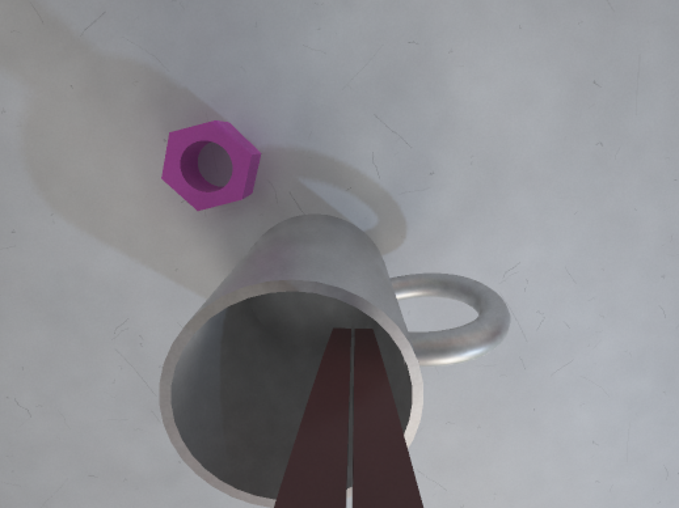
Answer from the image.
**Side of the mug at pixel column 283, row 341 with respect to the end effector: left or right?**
left

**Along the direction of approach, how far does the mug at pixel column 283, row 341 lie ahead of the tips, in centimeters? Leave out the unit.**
5.5

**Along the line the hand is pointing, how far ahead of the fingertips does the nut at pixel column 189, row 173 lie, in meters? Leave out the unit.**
0.047

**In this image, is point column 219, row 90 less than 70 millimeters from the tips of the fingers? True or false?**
false

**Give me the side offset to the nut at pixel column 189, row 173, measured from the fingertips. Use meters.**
left: 0.068

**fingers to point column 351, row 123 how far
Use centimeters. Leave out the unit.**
9.1

